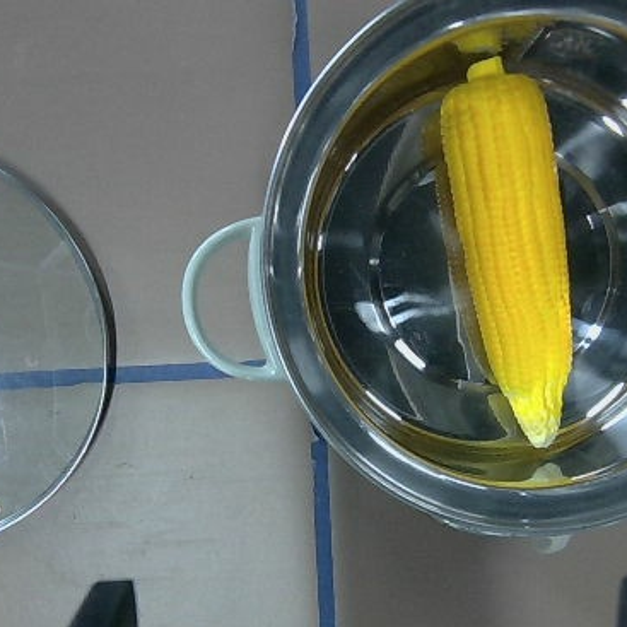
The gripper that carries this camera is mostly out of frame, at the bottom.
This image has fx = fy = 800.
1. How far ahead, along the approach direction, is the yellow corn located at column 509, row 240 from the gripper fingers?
About 0.233 meters.
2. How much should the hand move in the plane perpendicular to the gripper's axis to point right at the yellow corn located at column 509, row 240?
0.072 meters to the right, then 0.071 meters up.
